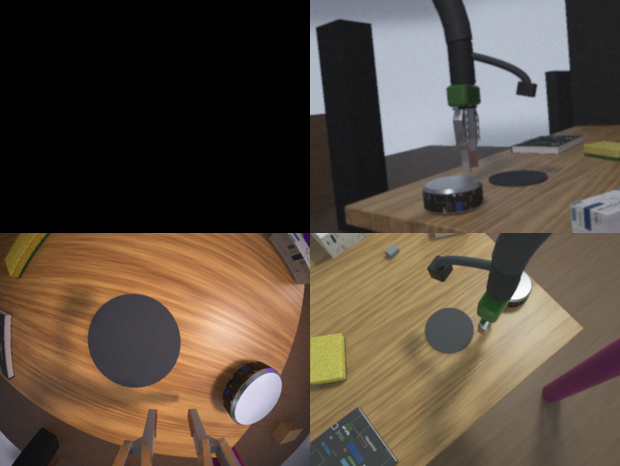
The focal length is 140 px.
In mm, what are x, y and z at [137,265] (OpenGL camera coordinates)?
(-20, 88, -126)

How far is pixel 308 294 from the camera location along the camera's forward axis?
703 millimetres

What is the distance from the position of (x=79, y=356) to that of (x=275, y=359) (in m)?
0.270

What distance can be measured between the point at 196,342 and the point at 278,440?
2205mm

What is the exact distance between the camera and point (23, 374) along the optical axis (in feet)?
0.553

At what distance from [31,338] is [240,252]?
313 millimetres

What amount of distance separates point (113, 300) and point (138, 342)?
5.1 cm

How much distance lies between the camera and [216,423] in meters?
0.173

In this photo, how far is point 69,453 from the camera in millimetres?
1355

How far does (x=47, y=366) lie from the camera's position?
0.160 m

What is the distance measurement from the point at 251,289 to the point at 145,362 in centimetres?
15.5

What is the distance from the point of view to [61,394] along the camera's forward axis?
17.1 centimetres

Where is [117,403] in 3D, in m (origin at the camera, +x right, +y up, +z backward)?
(-0.051, -0.071, -0.168)

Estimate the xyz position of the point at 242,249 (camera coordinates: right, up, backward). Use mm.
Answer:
(106, 125, -112)

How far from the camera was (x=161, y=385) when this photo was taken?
158mm

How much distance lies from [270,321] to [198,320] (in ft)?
0.348

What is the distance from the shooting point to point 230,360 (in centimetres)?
14.8

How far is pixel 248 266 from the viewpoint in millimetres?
118
